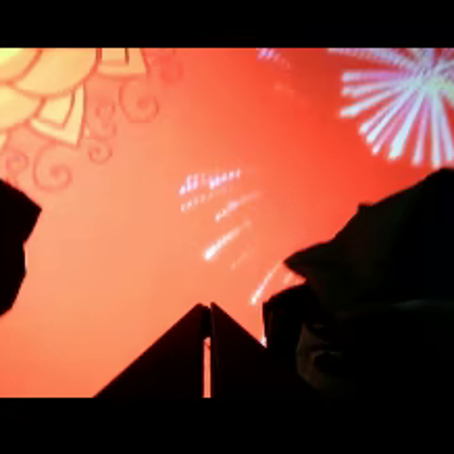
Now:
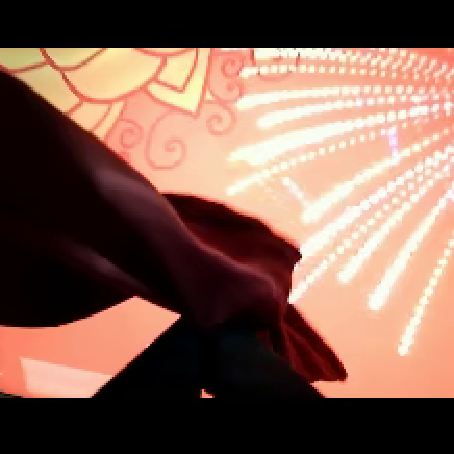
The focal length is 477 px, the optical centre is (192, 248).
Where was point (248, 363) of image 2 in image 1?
on the gripper
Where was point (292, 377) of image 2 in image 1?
on the gripper
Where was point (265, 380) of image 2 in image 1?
on the gripper
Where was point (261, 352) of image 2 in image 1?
on the gripper
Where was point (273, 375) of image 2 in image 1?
on the gripper
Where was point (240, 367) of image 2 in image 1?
on the gripper
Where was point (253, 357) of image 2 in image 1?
on the gripper
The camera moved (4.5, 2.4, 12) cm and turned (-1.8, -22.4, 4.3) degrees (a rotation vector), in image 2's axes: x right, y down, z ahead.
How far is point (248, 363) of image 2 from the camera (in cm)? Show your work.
Same point in image 1: it moves with the camera, so can't triangulate
Estimated depth ≈ 11.8 cm
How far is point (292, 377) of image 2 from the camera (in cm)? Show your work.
Same point in image 1: it moves with the camera, so can't triangulate
Estimated depth ≈ 11.1 cm
